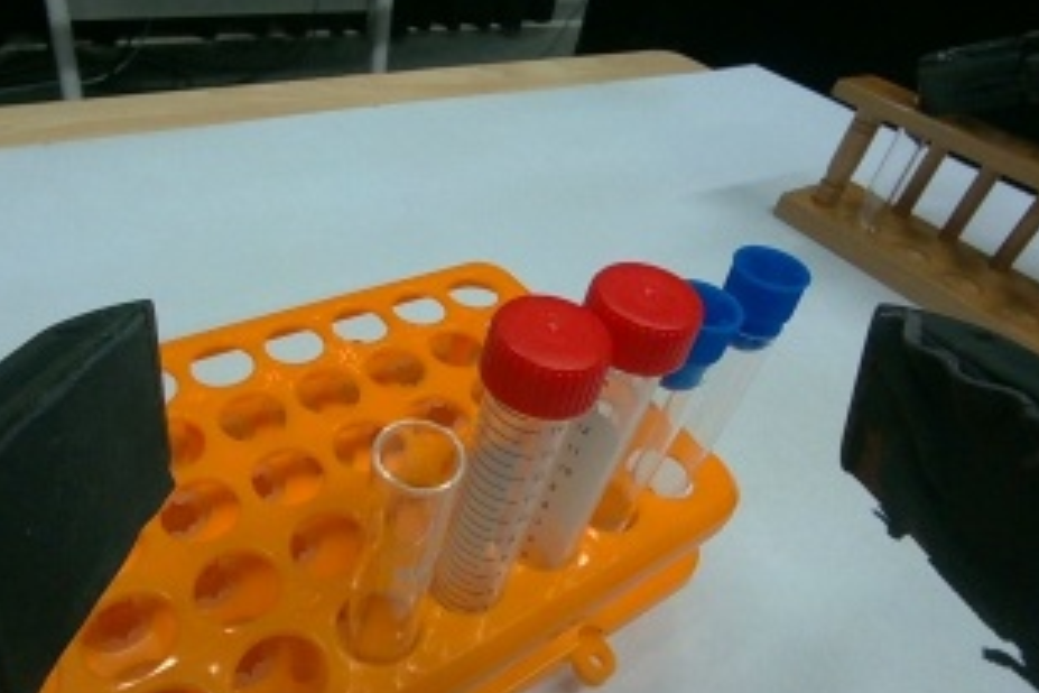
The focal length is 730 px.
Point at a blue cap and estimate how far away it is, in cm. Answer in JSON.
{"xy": [764, 280], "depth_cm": 15.4}
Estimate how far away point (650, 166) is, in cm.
47.2
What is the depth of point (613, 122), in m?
0.521
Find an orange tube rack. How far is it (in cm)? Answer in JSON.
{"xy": [206, 634], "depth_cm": 15.0}
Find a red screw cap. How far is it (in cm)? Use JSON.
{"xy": [549, 338], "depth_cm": 12.0}
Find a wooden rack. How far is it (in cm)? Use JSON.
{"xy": [959, 280], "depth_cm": 38.1}
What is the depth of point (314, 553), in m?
0.175
